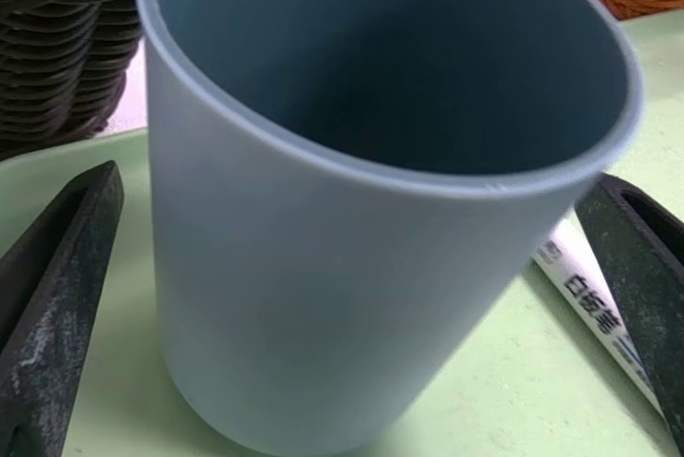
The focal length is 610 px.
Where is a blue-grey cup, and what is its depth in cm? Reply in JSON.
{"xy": [396, 85], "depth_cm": 12.9}
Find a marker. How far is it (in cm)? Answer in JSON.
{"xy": [563, 258], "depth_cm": 18.4}
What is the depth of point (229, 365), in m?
0.11
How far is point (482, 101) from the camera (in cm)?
11.5
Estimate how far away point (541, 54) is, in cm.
10.1
